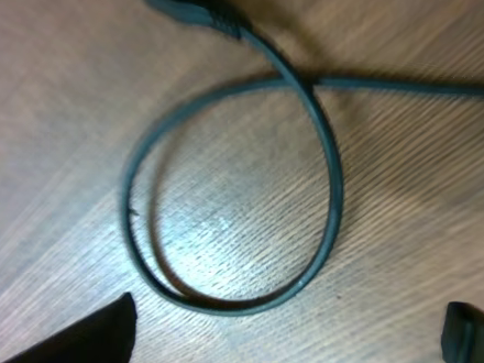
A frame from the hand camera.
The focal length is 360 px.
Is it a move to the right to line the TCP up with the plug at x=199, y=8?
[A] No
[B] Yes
A
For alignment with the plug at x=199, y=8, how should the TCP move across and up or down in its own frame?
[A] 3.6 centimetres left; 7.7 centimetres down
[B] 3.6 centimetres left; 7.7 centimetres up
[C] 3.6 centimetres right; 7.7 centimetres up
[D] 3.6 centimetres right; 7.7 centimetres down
B
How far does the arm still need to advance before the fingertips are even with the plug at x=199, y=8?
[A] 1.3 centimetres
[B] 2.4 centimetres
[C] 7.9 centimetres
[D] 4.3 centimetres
C
